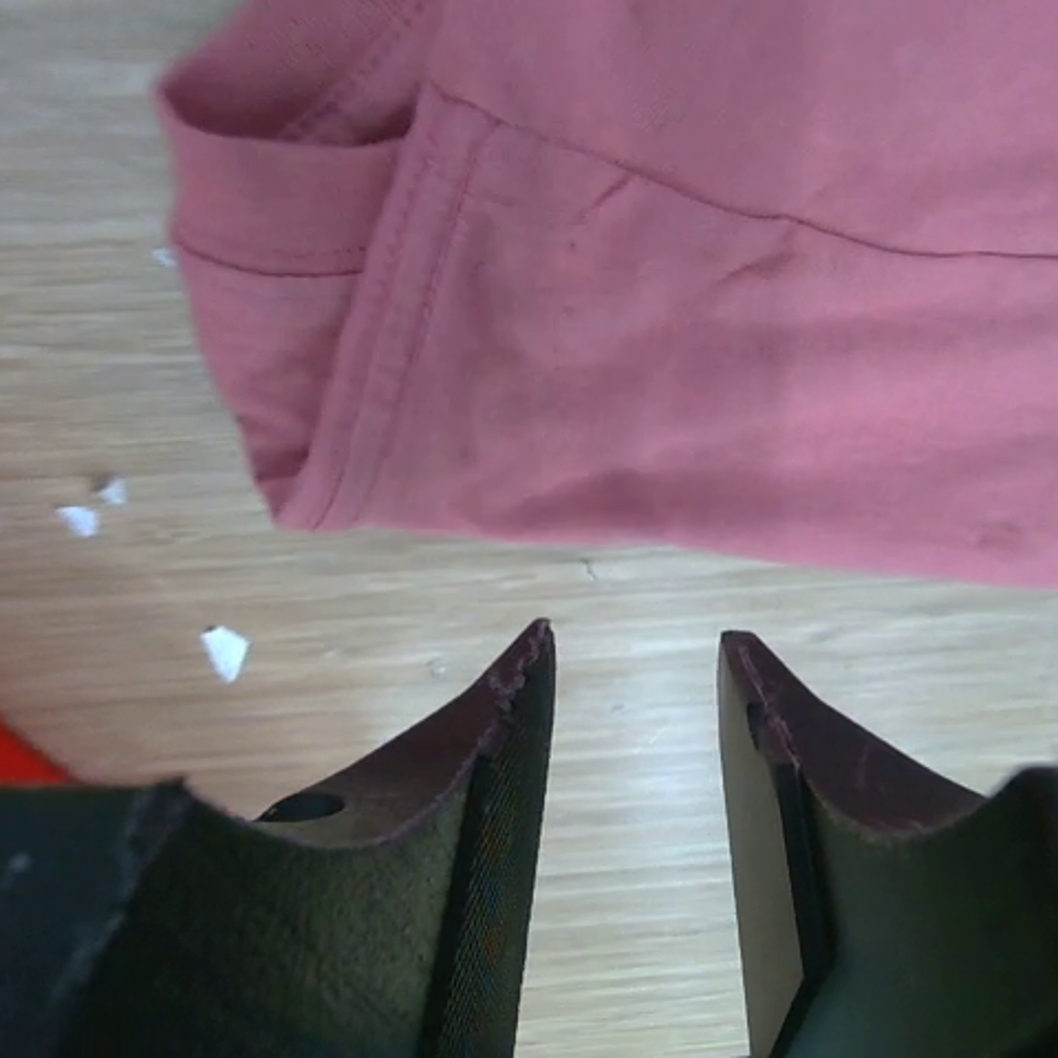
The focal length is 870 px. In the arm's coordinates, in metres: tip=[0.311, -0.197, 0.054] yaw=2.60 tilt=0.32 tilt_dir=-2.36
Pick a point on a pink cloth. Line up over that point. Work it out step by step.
Pink cloth: pixel (955, 287)
Spot straight below the gripper: (628, 529)
Offset right in the picture ≈ 0.058 m
Offset up in the picture ≈ 0.050 m
Picture right, in the arm's axes = (cos(yaw), sin(yaw)) = (cos(2.60), sin(2.60)) = (-0.857, 0.516)
Picture up, in the arm's axes = (-sin(yaw), cos(yaw)) = (-0.516, -0.857)
Move = offset right × picture right + offset up × picture up = 0.058 × (-0.857, 0.516) + 0.050 × (-0.516, -0.857) = (-0.076, -0.013) m
Goal = tip + move = (0.311, -0.197) + (-0.076, -0.013) = (0.235, -0.210) m
Length of the move = √((-0.076)² + (-0.013)²) = 0.077 m
Lined up to begin with (within 0.02 m)? 0.077 ≥ 0.02, so no
